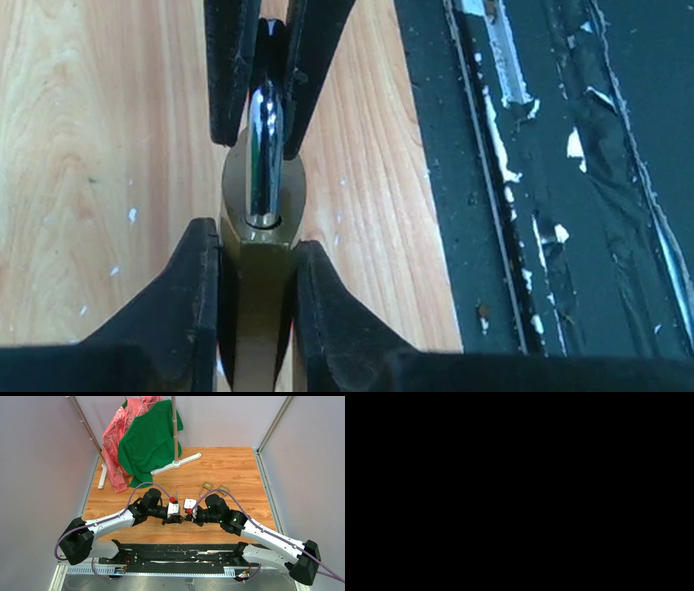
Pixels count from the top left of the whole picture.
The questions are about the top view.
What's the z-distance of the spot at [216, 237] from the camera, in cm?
12 cm
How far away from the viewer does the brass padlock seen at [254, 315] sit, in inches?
5 in
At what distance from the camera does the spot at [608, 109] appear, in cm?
31 cm
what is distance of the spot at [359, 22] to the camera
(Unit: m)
0.31 m
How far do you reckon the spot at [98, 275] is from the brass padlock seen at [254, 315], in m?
0.17 m
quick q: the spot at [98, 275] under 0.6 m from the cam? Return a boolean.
True
